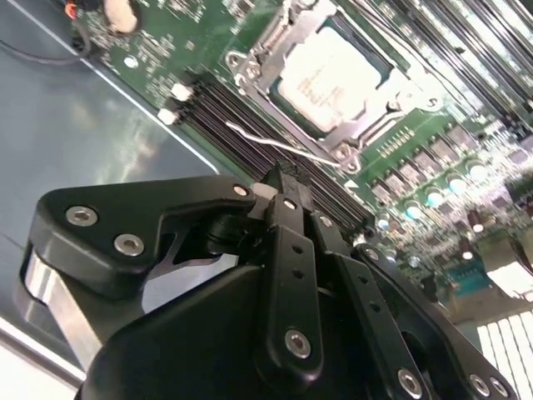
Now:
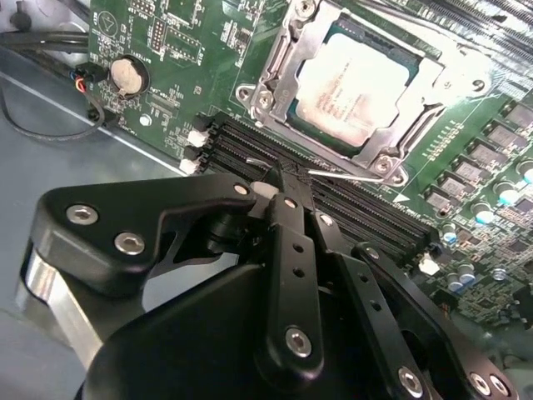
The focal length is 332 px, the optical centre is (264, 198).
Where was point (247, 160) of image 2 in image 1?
[225, 124]
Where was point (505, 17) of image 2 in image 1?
[464, 51]
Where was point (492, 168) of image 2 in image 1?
[428, 174]
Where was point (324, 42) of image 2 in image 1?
[316, 32]
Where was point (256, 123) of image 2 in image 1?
[239, 90]
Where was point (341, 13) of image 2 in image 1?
[337, 10]
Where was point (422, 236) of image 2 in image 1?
[361, 220]
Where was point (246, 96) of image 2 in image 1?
[235, 63]
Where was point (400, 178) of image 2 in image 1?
[354, 167]
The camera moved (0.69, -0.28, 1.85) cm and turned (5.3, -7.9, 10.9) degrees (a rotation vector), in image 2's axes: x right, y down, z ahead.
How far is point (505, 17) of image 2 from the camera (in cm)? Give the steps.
Same point in image 1: (464, 51)
Lens distortion: small
Without the rotation = (464, 51) rotated by (-5.3, 7.9, -10.9) degrees = (490, 34)
Shift in y = 34 − 17 = 17 px
Pixels from centre = 34 − 198 = -164 px
Depth = (focal length × move down − pixels from centre × move ahead) / shift = (332 × (-0.28) − (-164) × 1.85) / 17 = (-92.96 − (-303.4)) / 17 = 210.44 / 17 = 12.4 cm
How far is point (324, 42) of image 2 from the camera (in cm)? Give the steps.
Same point in image 1: (316, 32)
Lens distortion: small
Without the rotation = (316, 32) rotated by (-5.3, 7.9, -10.9) degrees = (331, 54)
Shift in y = 54 − 42 = 12 px
Pixels from centre = 54 − 198 = -144 px
Depth = (focal length × move down − pixels from centre × move ahead) / shift = (332 × (-0.28) − (-144) × 1.85) / 12 = (-92.96 − (-266.4)) / 12 = 173.44 / 12 = 14.5 cm
